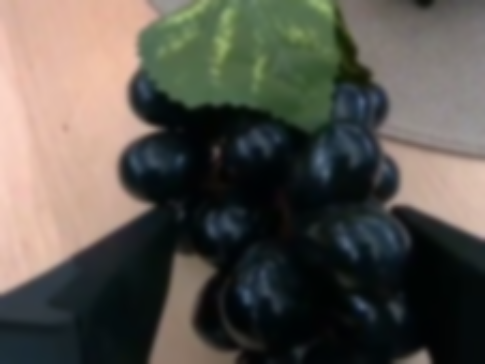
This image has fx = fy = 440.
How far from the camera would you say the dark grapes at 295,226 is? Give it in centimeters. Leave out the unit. 8.6
